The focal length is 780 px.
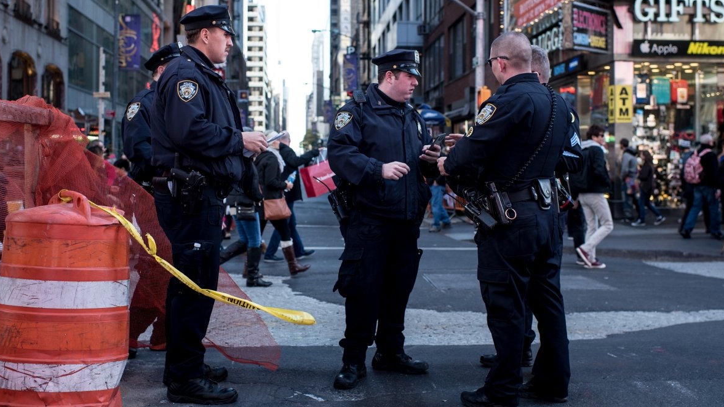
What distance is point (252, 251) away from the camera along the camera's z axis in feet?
30.3

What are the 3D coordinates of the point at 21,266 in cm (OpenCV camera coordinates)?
(-149, 28, 339)

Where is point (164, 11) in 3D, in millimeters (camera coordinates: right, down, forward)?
(-16991, -16537, 66784)

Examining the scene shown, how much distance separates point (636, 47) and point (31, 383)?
1880 centimetres

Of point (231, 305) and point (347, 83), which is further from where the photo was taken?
point (347, 83)

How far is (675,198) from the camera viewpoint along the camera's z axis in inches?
804

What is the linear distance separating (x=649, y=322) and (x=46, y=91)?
32.7m

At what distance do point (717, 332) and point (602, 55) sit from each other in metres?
14.9

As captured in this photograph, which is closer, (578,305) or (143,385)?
(143,385)

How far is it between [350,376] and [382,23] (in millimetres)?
58300

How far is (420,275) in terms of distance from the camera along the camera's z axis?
991cm

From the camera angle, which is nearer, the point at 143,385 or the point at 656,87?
the point at 143,385

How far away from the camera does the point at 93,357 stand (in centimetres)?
343

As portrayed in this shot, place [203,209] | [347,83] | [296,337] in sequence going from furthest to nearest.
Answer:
[347,83]
[296,337]
[203,209]

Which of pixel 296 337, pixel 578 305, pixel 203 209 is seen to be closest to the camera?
pixel 203 209

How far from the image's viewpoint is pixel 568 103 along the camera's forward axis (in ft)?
16.4

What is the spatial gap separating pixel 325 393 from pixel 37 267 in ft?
6.41

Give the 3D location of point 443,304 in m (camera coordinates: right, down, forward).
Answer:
(0.83, 1.02, 7.89)

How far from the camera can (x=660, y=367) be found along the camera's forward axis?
5.29m

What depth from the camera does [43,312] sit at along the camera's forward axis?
3366 mm

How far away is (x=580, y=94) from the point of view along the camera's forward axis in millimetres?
21584

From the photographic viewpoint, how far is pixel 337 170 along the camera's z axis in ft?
15.9

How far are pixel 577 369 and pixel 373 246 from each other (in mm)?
1674
